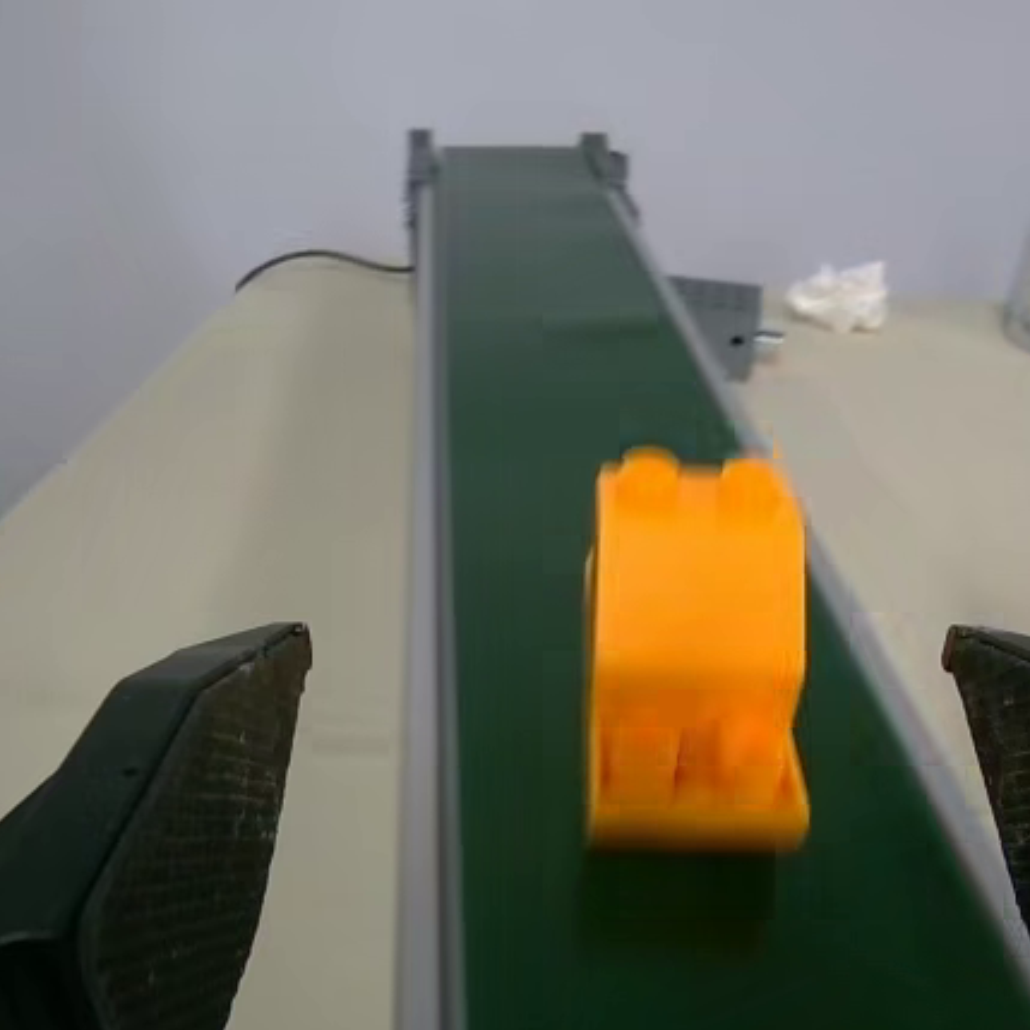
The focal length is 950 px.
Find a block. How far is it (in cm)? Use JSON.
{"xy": [699, 654], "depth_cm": 11.7}
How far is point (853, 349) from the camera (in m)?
0.485
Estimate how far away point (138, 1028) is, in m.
0.061
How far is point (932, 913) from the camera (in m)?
0.125
